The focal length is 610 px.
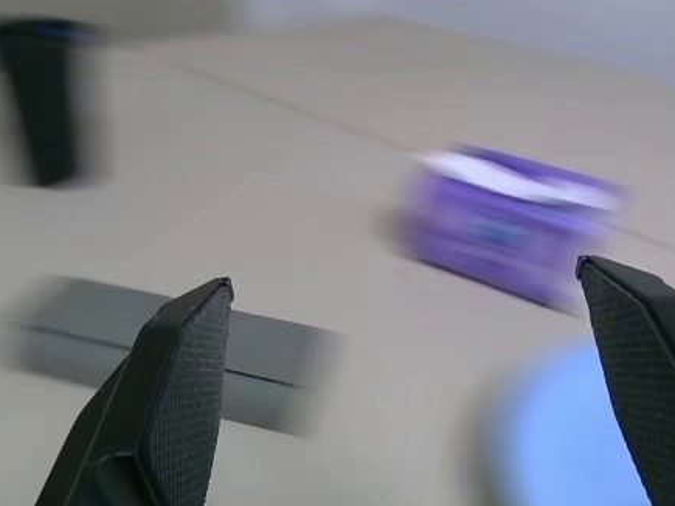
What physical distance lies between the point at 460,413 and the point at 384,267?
13.4 centimetres

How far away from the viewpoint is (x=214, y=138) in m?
0.571

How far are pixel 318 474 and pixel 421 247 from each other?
0.658 ft

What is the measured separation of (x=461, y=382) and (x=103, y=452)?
294mm

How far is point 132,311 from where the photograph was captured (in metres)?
0.314

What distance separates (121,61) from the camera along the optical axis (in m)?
0.720

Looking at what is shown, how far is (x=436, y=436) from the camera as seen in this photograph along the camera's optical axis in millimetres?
315

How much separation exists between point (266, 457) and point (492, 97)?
0.666 metres

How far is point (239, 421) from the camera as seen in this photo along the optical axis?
0.995ft

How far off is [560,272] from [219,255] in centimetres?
22.6

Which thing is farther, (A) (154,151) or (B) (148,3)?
(B) (148,3)

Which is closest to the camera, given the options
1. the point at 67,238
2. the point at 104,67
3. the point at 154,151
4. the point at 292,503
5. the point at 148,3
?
the point at 292,503

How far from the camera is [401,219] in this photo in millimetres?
498

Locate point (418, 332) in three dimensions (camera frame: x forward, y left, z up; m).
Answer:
(0.382, -0.051, -0.050)

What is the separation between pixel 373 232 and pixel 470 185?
0.094 meters

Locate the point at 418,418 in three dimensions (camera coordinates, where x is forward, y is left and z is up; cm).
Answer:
(32.4, -4.3, -8.8)

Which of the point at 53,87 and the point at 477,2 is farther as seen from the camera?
the point at 477,2

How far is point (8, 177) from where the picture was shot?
18.26 inches

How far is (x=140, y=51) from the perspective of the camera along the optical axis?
0.759 metres

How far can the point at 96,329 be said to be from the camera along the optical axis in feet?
0.981

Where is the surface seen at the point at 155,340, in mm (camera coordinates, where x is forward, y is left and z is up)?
(101, 30, -14)

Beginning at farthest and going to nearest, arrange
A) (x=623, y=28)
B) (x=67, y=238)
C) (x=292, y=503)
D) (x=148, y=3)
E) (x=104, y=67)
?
(x=148, y=3), (x=623, y=28), (x=104, y=67), (x=67, y=238), (x=292, y=503)

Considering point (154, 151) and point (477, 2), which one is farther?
point (477, 2)
